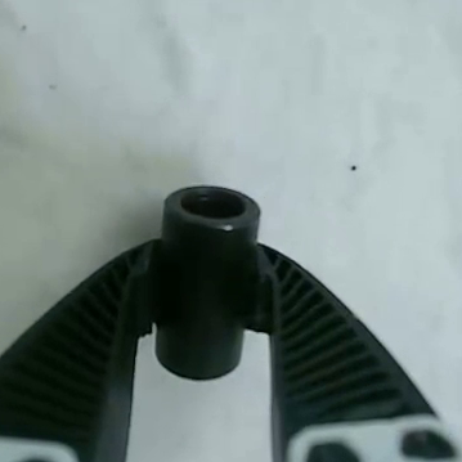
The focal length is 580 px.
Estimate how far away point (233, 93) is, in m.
0.141
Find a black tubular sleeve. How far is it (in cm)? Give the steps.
Pixel: (203, 314)
Edges: (211, 187), (211, 378)
Span in the image = 378 - 187 = 191 px
True span ≈ 4.3 cm
Distance from the camera = focal length × true span / span in the image = 580 × 4.3 / 191 = 13.1 cm
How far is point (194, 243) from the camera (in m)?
0.120
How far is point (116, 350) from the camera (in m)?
0.101
